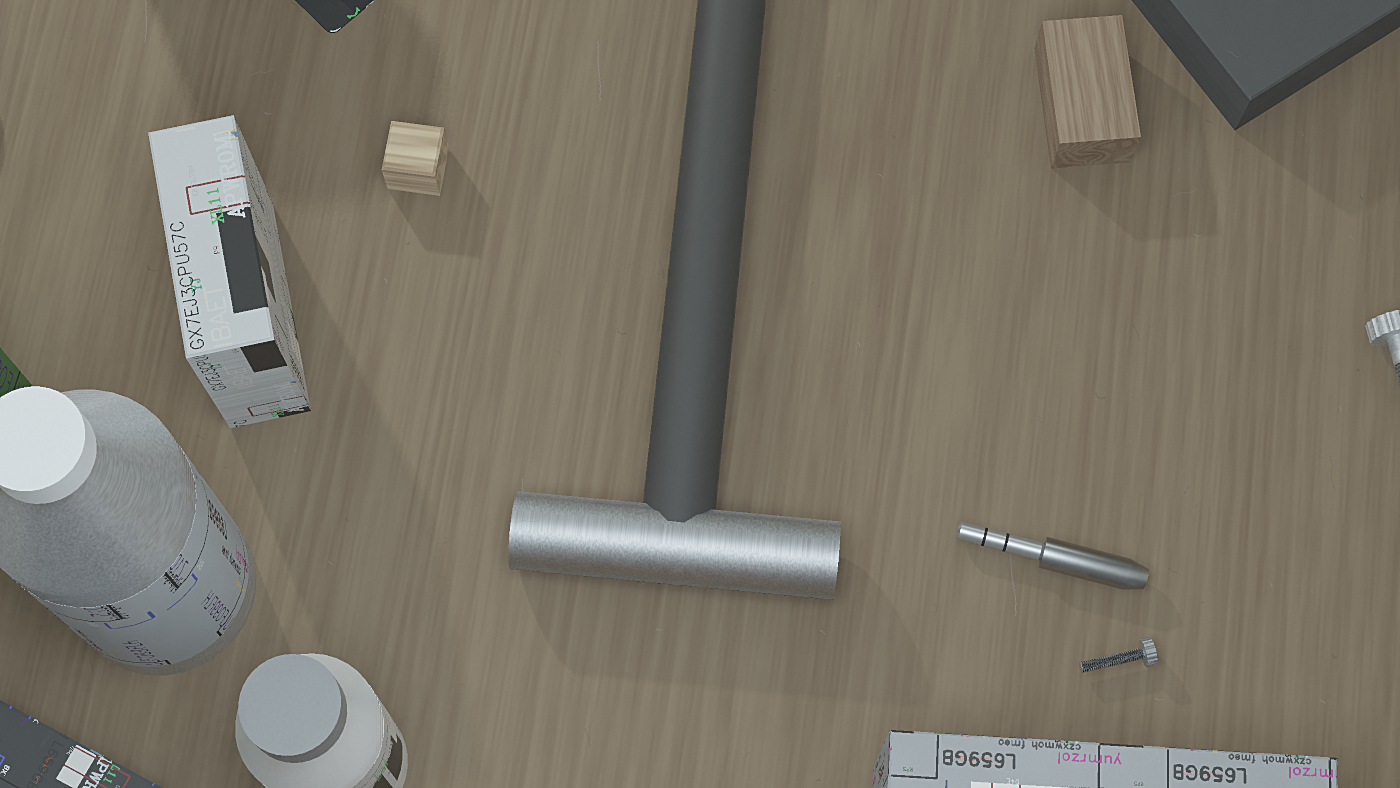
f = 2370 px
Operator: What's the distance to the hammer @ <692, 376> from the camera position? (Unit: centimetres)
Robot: 80.8
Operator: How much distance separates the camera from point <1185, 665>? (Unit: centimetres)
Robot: 80.3
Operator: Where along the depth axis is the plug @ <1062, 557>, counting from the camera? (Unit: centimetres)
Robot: 80.4
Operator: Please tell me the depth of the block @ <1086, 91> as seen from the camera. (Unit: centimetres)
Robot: 84.5
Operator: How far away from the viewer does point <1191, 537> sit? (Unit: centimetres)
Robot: 81.7
